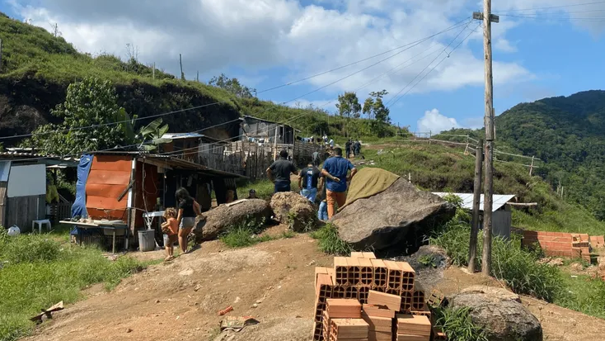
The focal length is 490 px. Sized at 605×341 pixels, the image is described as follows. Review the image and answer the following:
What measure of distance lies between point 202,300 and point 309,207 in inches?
147

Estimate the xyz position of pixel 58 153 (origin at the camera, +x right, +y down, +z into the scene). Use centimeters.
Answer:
(-1036, -70, 2073)

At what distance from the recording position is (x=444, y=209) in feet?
29.3

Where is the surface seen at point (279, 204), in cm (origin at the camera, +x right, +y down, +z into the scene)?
(-52, 78, 1140)

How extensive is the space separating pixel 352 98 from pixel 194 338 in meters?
49.9

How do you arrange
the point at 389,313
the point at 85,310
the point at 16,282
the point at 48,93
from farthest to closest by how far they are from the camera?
1. the point at 48,93
2. the point at 16,282
3. the point at 85,310
4. the point at 389,313

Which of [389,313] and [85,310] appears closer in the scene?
[389,313]

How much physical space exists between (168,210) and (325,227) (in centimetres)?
376

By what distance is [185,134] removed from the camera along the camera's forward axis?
2528 cm

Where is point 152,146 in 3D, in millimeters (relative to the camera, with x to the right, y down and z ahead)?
(-6248, -993, 20390)

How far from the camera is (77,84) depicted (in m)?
22.2

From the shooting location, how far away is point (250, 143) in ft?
89.9

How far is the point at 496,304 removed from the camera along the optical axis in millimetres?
5680

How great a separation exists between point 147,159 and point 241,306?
7459mm

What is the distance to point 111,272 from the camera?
995 centimetres

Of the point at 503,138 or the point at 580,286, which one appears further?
the point at 503,138

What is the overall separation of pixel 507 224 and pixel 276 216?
859 cm

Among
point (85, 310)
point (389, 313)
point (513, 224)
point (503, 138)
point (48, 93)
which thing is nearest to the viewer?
point (389, 313)

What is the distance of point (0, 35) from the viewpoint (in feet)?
107

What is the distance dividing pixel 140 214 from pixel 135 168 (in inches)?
49.8

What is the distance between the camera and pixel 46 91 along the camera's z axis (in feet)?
87.9

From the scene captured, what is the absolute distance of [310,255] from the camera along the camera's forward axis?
905 centimetres

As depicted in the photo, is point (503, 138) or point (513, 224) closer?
point (513, 224)
